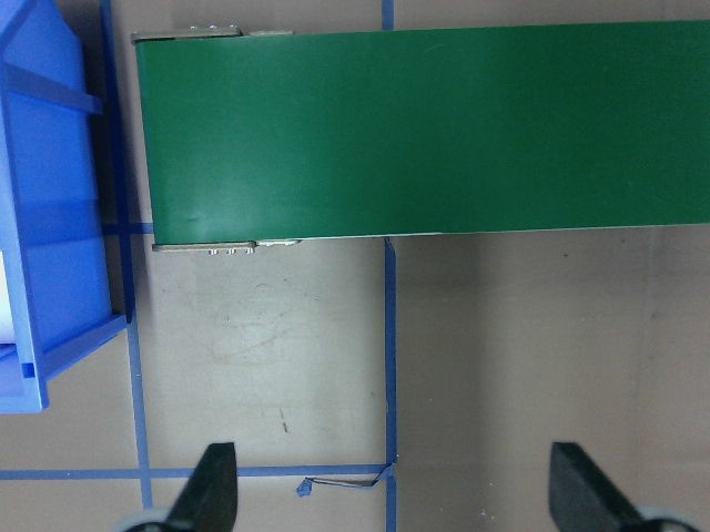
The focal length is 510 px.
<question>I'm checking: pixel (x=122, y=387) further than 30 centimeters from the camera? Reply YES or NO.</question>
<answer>YES</answer>
